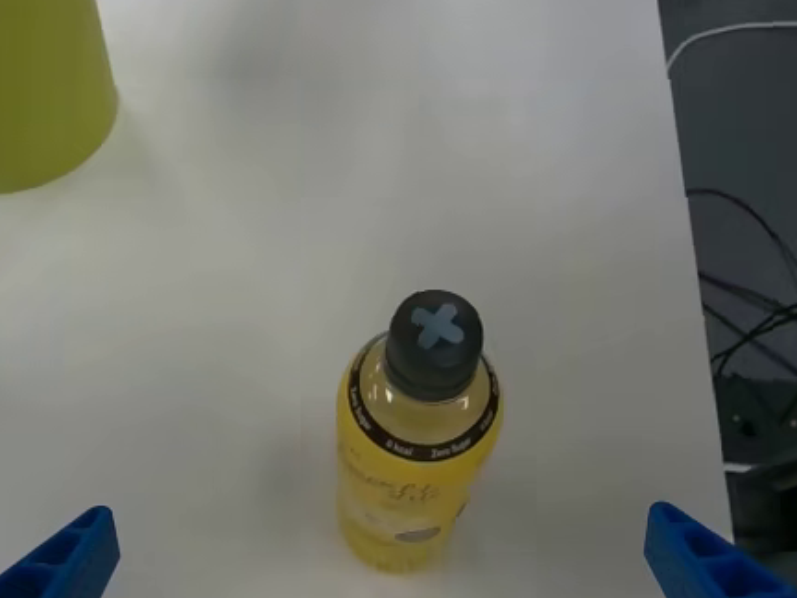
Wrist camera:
Q1. From where this photo was taken, how far away is the black cap? Use centimeters. A rough figure will do.
A1. ~22 cm

Q2. What's the actual width across the black cap? Use centimeters. A rough figure will do.
A2. ~3 cm

